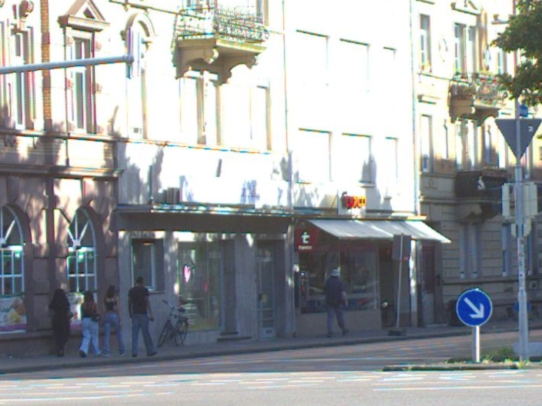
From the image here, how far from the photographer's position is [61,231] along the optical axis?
62.2 metres

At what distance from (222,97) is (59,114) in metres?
9.07

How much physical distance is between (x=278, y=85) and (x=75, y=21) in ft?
39.8

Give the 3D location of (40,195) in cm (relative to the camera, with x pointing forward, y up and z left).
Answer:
(6116, 16, 534)

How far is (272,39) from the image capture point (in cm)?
7069

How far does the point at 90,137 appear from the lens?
63.3 m

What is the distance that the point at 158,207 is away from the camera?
65.6 m

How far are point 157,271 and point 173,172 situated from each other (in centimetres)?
261

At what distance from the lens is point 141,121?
66.0m

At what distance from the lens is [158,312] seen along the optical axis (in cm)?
6185

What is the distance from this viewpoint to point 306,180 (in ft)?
239

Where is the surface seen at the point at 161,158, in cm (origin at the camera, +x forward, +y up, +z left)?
(6674, 113, 276)

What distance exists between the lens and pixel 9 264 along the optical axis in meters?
59.5

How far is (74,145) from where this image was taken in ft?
206

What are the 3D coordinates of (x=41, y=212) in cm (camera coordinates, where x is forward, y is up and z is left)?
(6187, -22, 536)
